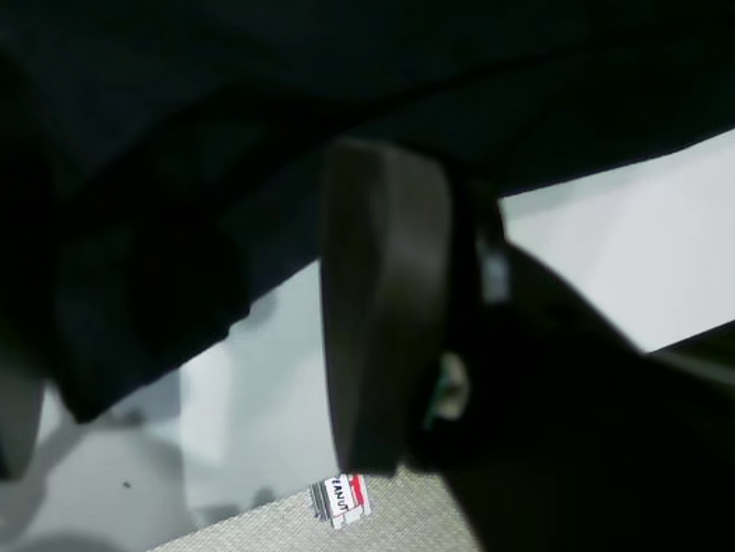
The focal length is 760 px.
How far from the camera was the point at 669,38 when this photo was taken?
0.27 m

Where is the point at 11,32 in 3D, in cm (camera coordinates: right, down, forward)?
(-7.5, -5.2, 14.9)

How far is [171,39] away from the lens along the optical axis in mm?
167

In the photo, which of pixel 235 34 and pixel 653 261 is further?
pixel 653 261

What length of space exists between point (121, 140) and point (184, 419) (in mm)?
75

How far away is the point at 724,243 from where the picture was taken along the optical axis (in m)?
0.30

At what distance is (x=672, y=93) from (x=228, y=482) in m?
0.19

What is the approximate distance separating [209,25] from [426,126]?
7.0cm

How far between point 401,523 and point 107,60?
4.005ft

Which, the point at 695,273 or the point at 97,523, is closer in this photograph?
the point at 97,523

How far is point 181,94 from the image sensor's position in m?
0.17

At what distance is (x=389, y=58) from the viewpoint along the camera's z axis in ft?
0.68

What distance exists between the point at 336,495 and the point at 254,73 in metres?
1.11

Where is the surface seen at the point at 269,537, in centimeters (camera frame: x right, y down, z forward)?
(-15.4, 40.1, 117.1)

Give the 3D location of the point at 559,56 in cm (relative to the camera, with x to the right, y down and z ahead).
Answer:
(5.6, -6.7, 24.6)

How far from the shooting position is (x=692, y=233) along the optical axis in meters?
0.29

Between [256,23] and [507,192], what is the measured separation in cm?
10.0

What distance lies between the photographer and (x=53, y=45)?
152mm

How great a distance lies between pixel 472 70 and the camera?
22.9 centimetres

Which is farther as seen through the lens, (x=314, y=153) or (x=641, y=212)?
(x=641, y=212)

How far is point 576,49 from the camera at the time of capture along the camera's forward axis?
249 mm
